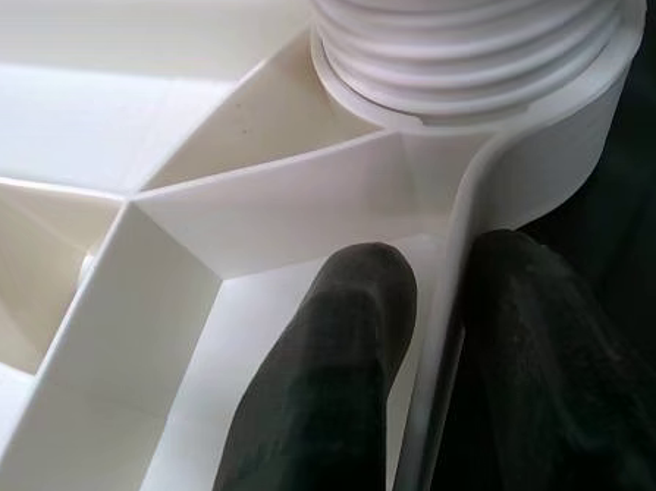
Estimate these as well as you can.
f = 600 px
pixel (492, 327) depth estimate: 7.6 centimetres.
depth to pixel (347, 220): 12.2 centimetres.
distance from camera to pixel (443, 355): 8.2 centimetres.
pixel (499, 163) observed depth: 9.4 centimetres.
sensor-to-pixel (520, 260) distance: 8.0 centimetres.
pixel (464, 214) range from camera: 8.8 centimetres.
